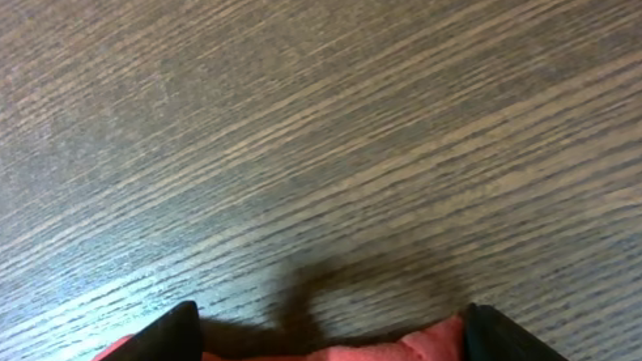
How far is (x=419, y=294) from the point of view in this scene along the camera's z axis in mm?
102

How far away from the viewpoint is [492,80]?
0.102 metres

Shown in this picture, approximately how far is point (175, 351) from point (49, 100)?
10.3 cm

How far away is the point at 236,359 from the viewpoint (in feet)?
0.372

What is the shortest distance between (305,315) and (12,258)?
3.83 inches

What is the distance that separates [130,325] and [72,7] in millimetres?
104

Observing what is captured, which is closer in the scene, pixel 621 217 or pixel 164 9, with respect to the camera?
pixel 621 217

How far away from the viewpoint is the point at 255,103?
0.120 metres

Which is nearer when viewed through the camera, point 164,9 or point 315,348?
point 315,348

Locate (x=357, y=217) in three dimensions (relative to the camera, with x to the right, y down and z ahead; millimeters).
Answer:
(10, 9, 108)

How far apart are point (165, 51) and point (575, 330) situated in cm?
13.2

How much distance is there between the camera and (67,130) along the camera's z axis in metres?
0.137

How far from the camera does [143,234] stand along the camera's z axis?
0.125 m

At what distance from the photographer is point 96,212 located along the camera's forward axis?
0.429 ft

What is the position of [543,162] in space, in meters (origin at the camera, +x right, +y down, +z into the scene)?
(0.053, -0.004, 0.097)

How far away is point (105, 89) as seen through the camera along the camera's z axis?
13.5 cm

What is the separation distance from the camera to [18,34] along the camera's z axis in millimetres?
148

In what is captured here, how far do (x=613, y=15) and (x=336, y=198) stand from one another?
0.264 feet

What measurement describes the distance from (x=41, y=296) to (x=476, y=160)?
5.22 inches

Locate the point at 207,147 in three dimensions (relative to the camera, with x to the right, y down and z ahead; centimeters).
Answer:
(-3.2, -1.0, 12.3)

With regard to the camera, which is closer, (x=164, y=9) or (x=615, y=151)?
(x=615, y=151)
